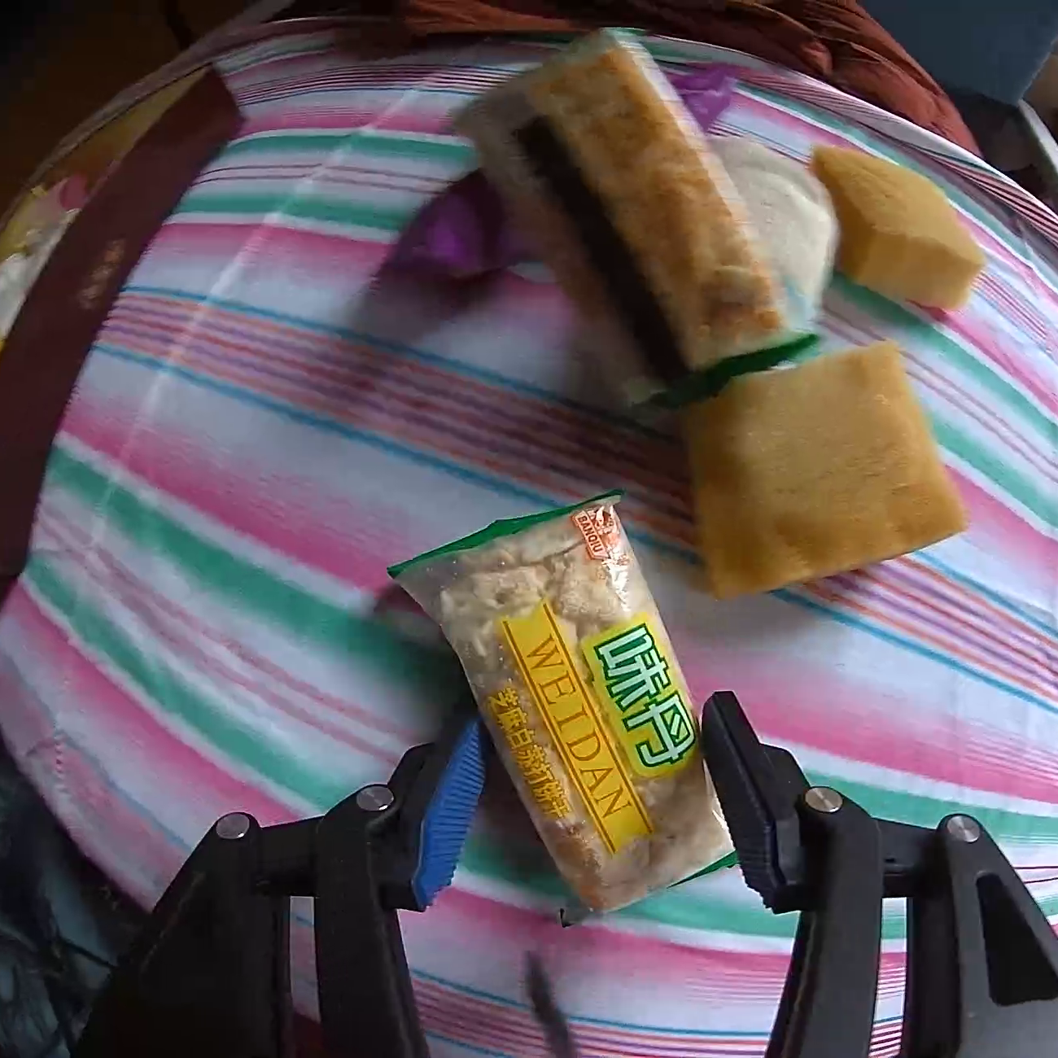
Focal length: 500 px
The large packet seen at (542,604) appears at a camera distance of 4.3 inches.
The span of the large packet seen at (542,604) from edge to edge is 1.8 inches.
